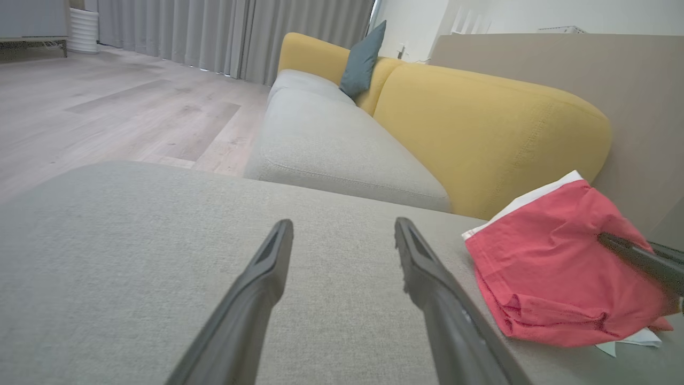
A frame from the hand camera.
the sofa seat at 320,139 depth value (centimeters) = 72.7
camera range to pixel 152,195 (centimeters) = 31.7
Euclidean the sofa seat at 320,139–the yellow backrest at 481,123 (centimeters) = 46.3
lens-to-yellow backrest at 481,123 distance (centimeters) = 74.5
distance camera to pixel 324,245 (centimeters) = 31.1
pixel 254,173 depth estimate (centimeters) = 61.2
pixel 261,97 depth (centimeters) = 270.8
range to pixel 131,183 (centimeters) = 33.3
